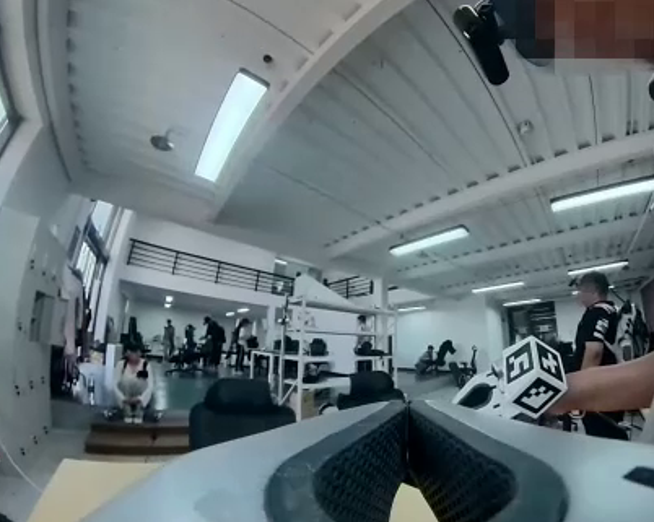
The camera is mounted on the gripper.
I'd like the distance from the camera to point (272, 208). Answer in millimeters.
Approx. 3270 mm
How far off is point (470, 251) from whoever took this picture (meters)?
Approx. 3.710 m
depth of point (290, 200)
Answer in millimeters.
Approx. 3061 mm
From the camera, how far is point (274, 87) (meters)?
Approx. 1.624 m
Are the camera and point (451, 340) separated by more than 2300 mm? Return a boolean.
True
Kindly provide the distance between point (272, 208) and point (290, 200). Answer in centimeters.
Approx. 33.5 cm
